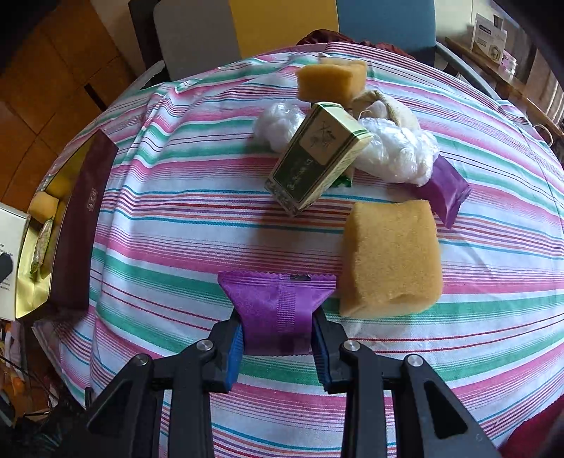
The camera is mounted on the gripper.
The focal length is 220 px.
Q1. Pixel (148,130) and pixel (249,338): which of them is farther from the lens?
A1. pixel (148,130)

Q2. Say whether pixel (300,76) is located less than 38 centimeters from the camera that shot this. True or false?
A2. True

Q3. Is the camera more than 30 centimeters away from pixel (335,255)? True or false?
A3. False

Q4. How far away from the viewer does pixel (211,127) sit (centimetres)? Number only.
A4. 21.9

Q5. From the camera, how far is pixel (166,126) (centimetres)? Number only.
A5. 24.8

